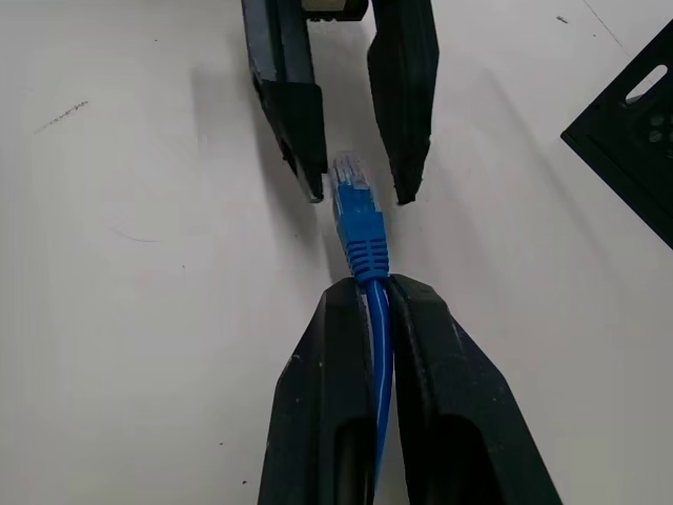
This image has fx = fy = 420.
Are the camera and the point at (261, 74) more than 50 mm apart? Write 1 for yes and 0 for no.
1

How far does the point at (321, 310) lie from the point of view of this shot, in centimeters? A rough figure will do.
About 8 cm.

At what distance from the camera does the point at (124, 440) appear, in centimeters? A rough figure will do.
About 10 cm.

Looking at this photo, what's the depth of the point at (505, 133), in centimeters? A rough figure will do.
About 21 cm.

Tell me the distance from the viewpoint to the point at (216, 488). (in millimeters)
About 100 mm.

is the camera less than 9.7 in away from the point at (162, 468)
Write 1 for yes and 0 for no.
1

